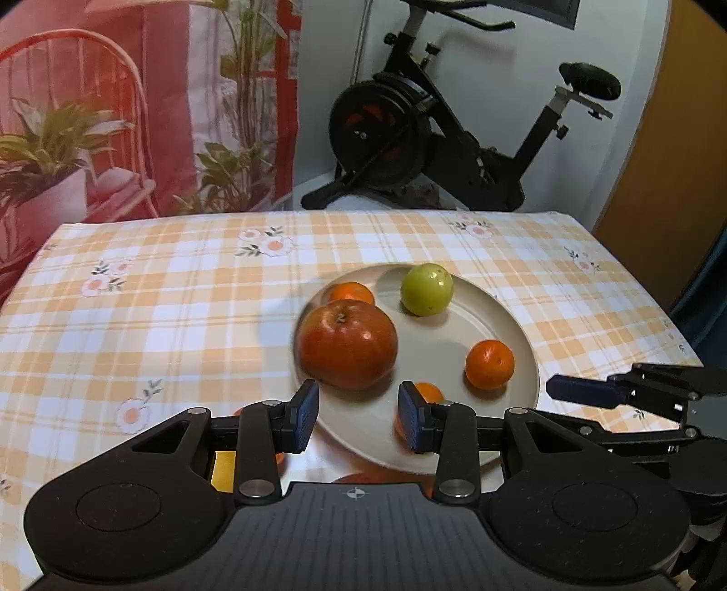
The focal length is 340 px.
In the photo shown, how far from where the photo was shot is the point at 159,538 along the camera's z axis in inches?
1.60

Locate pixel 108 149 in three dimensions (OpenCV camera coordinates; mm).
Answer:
(-421, -269, 416)

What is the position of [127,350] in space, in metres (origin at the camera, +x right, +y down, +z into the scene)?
(-0.198, 0.037, 0.245)

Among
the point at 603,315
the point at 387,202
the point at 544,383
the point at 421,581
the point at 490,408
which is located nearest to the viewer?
the point at 421,581

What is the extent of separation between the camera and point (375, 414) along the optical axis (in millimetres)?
233

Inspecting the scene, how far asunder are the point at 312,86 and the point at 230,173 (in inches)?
30.99

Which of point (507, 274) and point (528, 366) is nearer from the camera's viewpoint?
point (528, 366)

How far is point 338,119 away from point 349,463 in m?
1.405

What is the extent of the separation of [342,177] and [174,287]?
1.279 meters

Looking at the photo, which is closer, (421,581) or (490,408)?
(421,581)

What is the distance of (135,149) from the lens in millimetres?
474

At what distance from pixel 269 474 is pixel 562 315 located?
368mm

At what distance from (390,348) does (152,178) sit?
0.604m

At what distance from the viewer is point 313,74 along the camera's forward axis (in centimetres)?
118.4

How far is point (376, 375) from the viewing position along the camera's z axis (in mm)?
221

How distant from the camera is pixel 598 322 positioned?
13.08 inches

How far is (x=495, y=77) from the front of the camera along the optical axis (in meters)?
1.051

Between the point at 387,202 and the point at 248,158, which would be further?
the point at 387,202

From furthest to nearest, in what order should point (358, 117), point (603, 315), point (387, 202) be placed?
point (387, 202)
point (358, 117)
point (603, 315)

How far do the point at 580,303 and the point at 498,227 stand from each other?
164 mm

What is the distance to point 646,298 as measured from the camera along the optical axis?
0.385m

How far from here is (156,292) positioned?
0.972ft

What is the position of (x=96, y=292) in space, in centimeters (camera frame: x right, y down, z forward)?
(-27.7, -1.6, 28.4)
